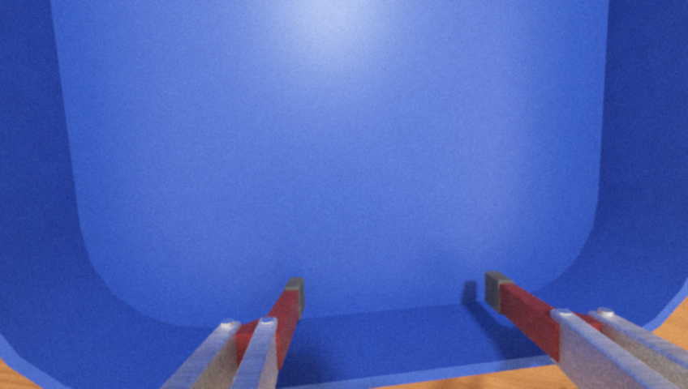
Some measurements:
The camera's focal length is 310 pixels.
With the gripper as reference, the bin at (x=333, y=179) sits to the left.
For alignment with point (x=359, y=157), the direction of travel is left.
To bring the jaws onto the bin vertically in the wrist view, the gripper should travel 2 inches up.
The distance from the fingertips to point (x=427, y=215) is 2 inches.
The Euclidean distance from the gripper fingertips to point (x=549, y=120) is 5 inches.
